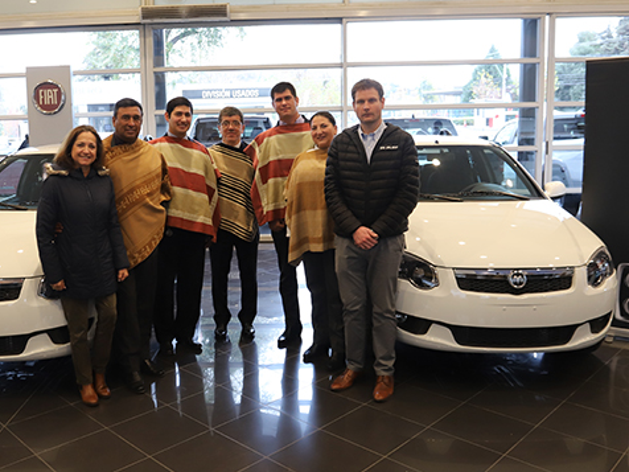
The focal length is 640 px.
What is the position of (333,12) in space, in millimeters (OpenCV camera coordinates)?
(270, -3263, 9420)

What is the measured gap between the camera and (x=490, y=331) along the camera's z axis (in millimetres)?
3516

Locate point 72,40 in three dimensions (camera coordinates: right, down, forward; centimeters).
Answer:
(-373, -302, 959)

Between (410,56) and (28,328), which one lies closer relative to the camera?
(28,328)

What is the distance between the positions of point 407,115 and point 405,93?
333mm

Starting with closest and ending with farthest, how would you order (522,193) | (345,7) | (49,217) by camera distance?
(49,217), (522,193), (345,7)

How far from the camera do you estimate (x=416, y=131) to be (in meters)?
9.75

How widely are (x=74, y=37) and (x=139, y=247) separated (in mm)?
7226

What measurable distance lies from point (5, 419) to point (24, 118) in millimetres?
7731

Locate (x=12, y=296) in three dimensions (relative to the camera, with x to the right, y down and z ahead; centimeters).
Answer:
(-162, 33, 332)

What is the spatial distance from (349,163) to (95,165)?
137 centimetres

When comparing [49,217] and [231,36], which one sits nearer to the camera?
[49,217]

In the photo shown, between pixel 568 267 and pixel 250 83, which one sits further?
pixel 250 83

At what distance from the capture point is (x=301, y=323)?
16.3ft

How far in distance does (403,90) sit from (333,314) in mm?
6402

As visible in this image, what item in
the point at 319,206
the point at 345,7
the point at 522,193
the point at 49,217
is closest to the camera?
the point at 49,217

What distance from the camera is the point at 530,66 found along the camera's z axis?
384 inches

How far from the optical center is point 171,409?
11.2ft

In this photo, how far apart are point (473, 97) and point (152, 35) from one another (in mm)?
4905

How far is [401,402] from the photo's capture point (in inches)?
139

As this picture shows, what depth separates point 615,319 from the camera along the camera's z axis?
4729 mm

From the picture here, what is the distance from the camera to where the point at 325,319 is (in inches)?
166

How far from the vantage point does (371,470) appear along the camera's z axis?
281 centimetres
